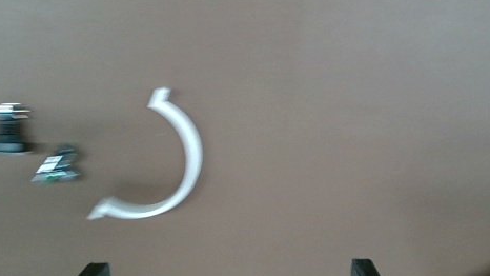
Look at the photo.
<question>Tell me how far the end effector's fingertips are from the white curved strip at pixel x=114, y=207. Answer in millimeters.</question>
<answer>I'd put it at 424 millimeters.</answer>
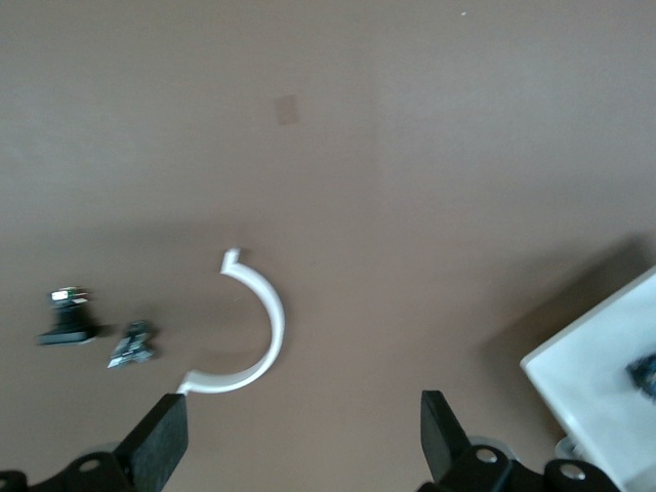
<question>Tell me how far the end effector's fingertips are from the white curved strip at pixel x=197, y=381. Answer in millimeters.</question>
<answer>I'd put it at 373 millimeters.</answer>
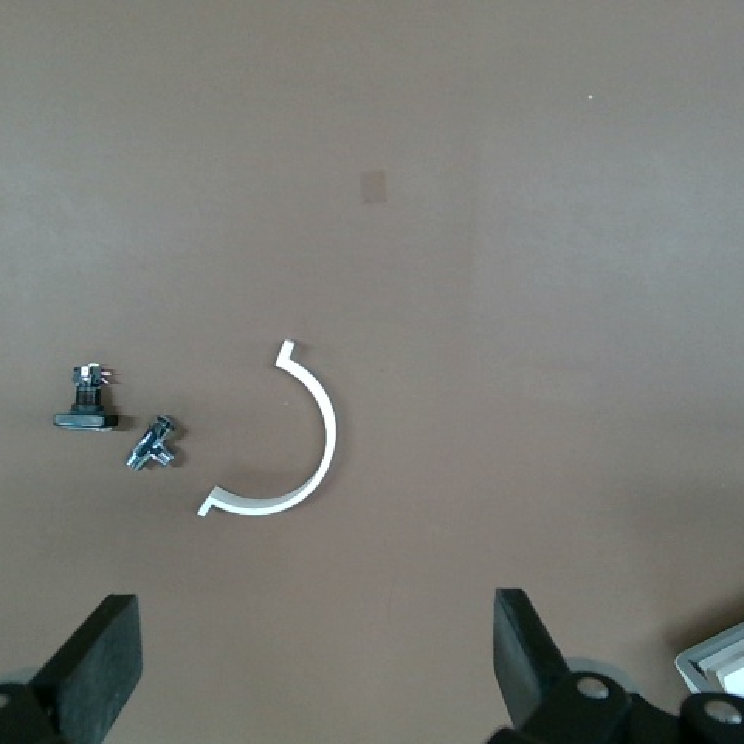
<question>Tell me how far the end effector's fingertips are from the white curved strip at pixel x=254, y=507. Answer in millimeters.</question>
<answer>I'd put it at 450 millimeters.</answer>
